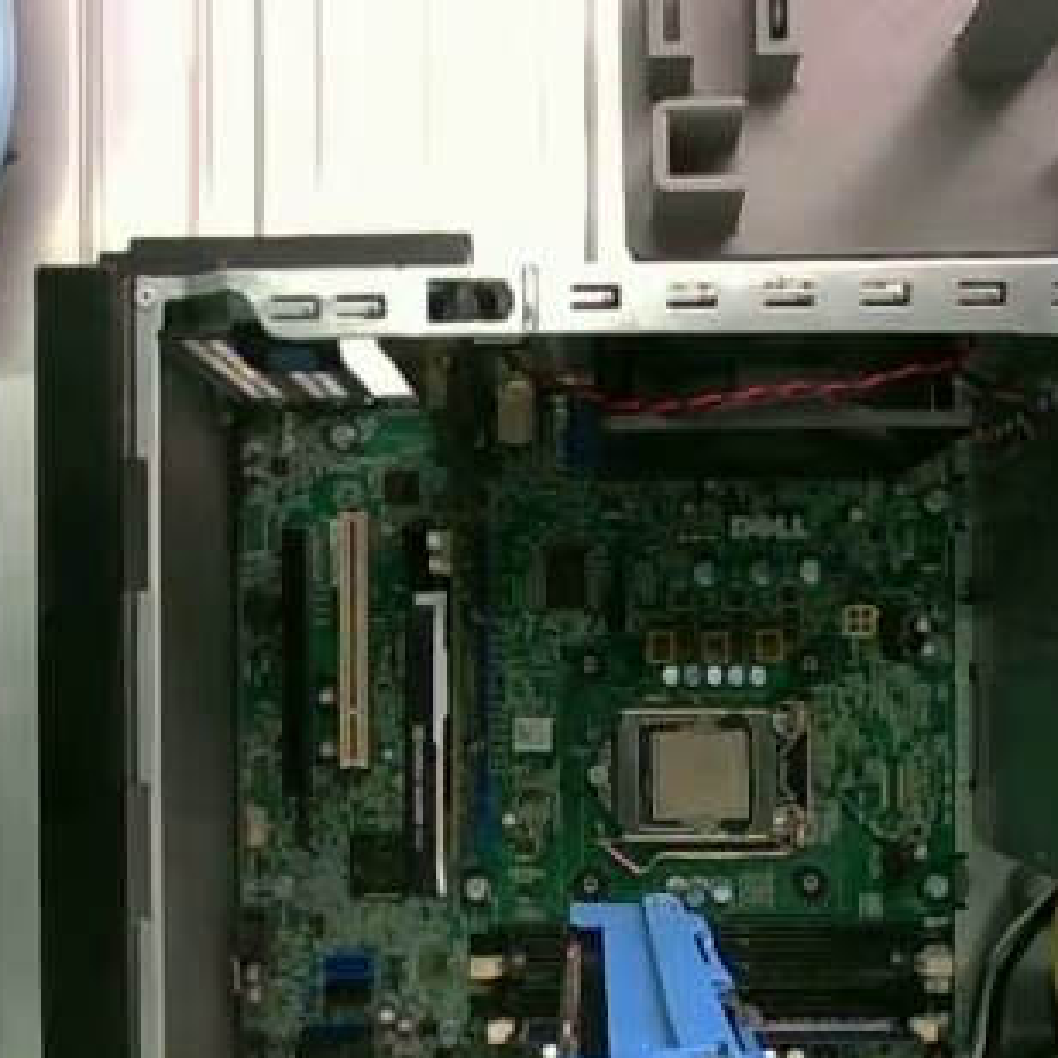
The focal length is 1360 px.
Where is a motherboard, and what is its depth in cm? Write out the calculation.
Pixel: (558, 668)
Edges: (245, 733), (956, 733)
Size in pixels = 956 - 245 = 711 px
Actual size ≈ 24.2 cm
Depth = focal length × actual size / size in pixels = 1360 × 24.2 / 711 = 46.3 cm
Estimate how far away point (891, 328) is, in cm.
30.7
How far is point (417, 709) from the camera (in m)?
0.394
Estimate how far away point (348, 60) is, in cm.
47.9
